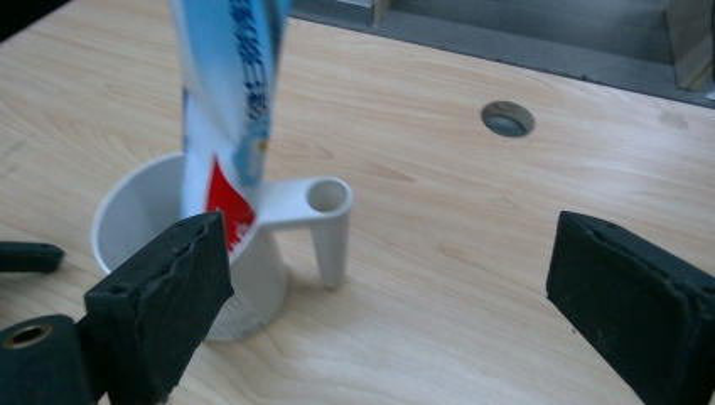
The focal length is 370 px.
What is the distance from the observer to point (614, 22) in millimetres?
1506

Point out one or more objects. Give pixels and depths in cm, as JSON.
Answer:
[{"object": "white cup", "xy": [139, 223], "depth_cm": 18.8}]

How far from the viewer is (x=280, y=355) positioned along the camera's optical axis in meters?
0.22

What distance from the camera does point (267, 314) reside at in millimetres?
220

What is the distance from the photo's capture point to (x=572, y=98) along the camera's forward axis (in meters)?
0.36

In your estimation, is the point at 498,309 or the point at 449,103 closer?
the point at 498,309

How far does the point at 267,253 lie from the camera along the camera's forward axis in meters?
0.18

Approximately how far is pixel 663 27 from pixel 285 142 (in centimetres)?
186.7

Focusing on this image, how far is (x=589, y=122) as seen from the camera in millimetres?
340

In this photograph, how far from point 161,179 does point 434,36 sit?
4.782ft

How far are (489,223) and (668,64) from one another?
5.190 ft

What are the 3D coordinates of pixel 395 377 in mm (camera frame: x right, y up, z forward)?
(23, -104, 218)

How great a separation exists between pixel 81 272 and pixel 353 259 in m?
0.19

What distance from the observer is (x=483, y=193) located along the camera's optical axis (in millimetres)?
293

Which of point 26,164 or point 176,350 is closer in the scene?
point 176,350

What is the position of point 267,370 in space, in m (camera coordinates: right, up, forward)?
(-0.054, -0.101, 0.220)

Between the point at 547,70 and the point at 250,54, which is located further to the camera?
the point at 547,70

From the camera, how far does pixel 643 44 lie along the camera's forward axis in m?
1.42
